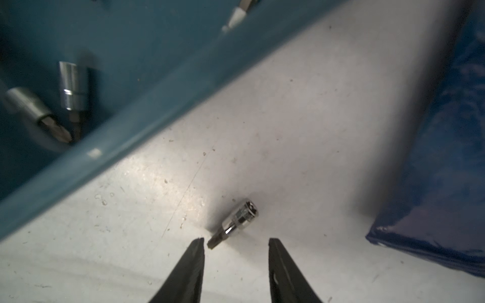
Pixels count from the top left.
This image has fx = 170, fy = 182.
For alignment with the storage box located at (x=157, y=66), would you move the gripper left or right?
left
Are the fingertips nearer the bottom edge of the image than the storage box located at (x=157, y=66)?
yes
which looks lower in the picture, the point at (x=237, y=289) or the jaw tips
the point at (x=237, y=289)
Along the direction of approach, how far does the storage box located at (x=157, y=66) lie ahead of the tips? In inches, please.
1.3
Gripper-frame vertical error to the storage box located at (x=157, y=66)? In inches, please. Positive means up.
3.4
